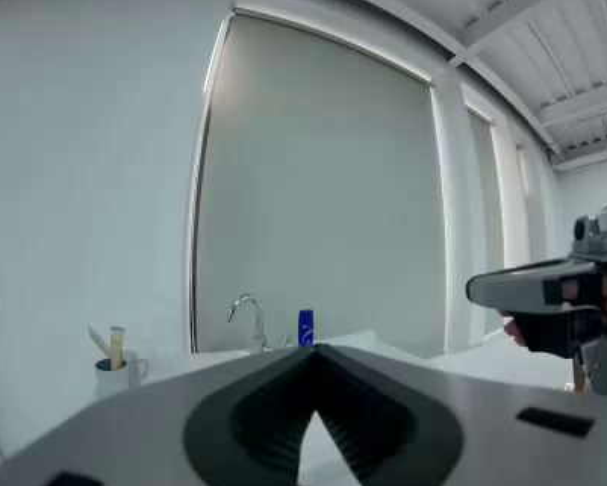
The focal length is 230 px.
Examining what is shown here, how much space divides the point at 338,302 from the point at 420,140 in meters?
1.18

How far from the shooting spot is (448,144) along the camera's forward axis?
136.9cm

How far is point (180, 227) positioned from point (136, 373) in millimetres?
455

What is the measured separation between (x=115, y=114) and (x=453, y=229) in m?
1.86

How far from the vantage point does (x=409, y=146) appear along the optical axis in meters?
1.28

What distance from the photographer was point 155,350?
2.088ft

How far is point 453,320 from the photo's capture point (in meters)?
1.30

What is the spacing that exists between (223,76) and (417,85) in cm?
138.9

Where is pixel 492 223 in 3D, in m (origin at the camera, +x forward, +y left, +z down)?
(1.619, -1.630, -0.161)

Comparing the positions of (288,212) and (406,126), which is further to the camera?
(406,126)

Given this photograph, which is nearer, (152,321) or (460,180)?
(152,321)

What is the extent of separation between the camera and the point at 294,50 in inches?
40.90

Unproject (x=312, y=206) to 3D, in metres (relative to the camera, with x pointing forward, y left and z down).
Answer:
(1.014, -0.040, -0.164)

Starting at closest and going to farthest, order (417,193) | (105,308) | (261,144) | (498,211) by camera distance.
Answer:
(105,308) < (261,144) < (417,193) < (498,211)

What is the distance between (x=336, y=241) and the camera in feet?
3.43

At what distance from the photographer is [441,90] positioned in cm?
139.7

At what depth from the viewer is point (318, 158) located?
1.04 m

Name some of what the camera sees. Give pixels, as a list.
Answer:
- cup (114, 374)
